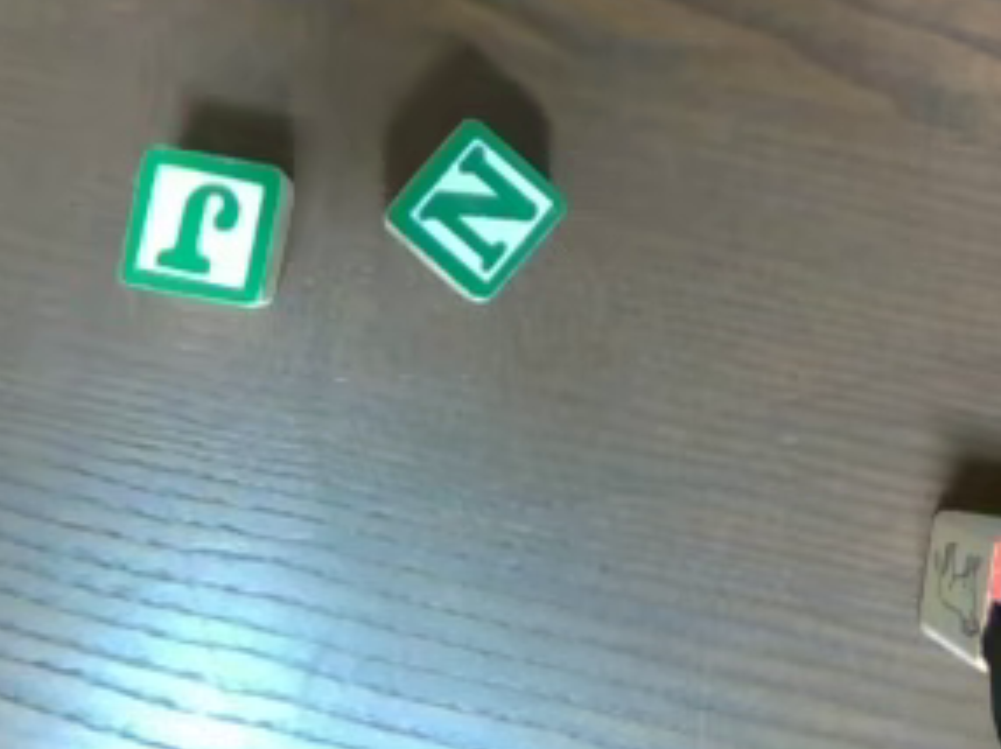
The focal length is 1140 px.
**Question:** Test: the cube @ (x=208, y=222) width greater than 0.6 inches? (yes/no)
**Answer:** Yes.

